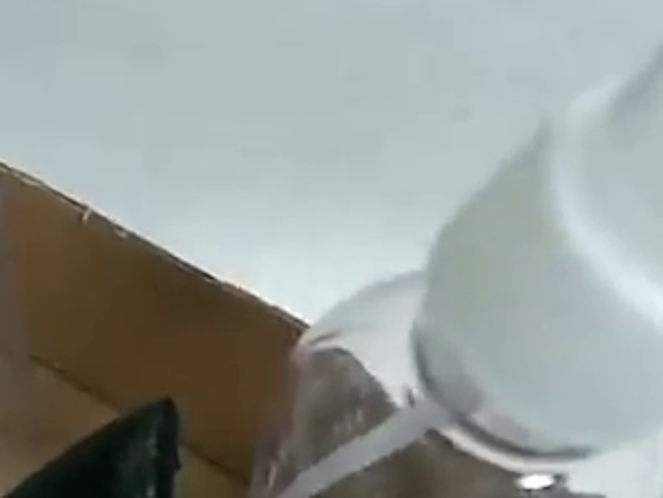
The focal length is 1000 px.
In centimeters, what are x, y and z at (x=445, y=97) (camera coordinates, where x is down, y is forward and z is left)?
(-4.5, 30.7, -3.4)

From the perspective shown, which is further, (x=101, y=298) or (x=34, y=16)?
(x=34, y=16)

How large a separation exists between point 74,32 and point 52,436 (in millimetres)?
155

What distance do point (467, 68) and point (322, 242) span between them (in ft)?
0.292

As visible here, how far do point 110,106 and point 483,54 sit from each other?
11.7cm

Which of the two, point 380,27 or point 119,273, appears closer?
point 119,273

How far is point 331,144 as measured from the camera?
0.935ft

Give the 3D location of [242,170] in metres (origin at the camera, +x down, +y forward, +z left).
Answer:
(-0.021, 0.273, 0.024)

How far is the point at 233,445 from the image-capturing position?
18.9cm

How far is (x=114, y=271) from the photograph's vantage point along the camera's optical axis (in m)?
0.172

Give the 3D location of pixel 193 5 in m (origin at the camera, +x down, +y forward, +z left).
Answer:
(-0.076, 0.319, 0.043)

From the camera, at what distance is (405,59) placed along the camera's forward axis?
31.4 cm

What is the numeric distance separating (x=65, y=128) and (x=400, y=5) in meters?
0.117

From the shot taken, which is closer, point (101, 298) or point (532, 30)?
point (101, 298)

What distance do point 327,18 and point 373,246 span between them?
0.304ft

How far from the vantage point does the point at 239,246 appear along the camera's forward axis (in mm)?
255

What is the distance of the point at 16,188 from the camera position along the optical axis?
165 mm

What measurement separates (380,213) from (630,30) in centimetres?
12.2

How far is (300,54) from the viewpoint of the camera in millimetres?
308

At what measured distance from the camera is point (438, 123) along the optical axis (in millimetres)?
298

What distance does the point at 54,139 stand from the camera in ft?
0.892
